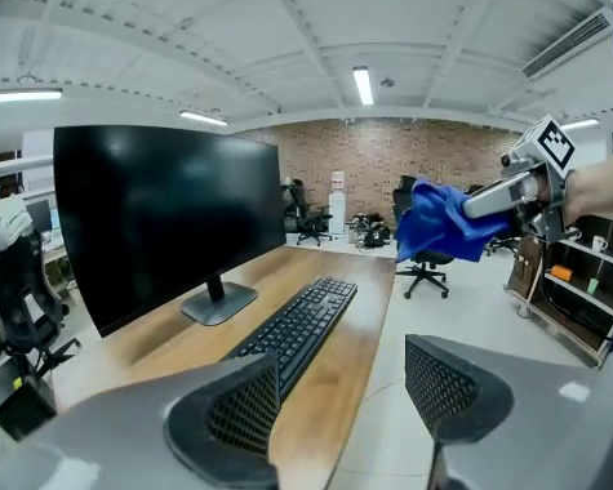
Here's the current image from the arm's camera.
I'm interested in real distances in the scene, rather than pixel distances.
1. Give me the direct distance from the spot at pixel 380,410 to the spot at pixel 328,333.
31.2 in
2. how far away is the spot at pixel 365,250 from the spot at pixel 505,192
116.7 in
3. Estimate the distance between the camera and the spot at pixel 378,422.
27.2 in
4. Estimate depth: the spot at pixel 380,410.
29.3 in
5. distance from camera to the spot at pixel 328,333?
15.4 in
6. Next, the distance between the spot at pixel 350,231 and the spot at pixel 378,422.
116.4 in
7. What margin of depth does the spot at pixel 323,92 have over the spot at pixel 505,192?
119.7 in
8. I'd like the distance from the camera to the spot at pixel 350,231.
133.7 in
